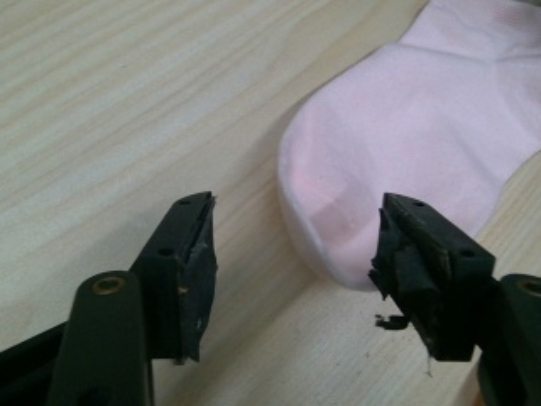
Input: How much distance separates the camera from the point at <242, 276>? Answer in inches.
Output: The camera is 5.0 inches from the point at <242, 276>.
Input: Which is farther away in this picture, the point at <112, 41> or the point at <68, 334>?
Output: That's the point at <112, 41>.
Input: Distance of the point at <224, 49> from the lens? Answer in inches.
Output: About 5.9 inches from the camera.
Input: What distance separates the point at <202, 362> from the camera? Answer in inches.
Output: 4.6 inches, roughly.
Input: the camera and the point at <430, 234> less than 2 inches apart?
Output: no
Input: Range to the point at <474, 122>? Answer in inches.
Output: Depth: 6.3 inches.
